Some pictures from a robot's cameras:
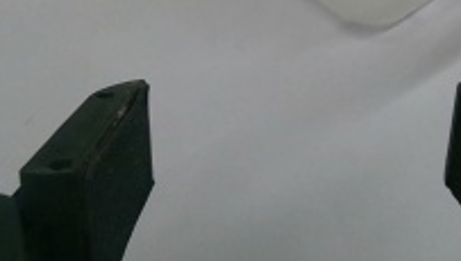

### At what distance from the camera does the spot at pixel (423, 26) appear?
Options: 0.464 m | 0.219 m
0.219 m

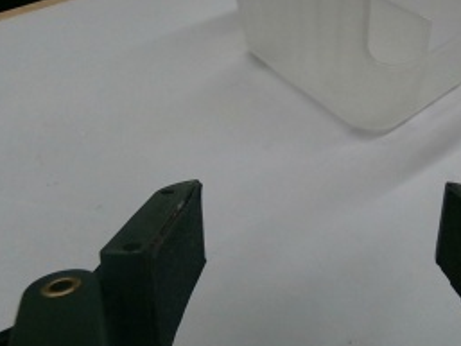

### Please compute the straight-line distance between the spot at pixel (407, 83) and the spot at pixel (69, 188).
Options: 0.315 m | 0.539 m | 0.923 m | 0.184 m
0.184 m

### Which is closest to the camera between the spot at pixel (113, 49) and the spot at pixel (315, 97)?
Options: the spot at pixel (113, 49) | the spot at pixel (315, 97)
the spot at pixel (315, 97)

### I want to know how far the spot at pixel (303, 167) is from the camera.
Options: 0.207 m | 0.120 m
0.207 m

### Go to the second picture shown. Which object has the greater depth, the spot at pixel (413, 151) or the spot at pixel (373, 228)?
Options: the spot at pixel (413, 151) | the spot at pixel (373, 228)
the spot at pixel (413, 151)

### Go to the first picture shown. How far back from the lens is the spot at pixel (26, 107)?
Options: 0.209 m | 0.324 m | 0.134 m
0.209 m

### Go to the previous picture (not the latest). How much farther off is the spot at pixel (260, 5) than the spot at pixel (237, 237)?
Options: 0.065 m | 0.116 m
0.065 m

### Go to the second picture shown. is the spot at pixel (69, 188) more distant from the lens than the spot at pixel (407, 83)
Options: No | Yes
Yes

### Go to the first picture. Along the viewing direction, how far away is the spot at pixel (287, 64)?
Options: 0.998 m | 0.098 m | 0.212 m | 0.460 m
0.212 m

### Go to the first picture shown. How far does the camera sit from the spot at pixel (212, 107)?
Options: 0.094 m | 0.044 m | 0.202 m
0.202 m

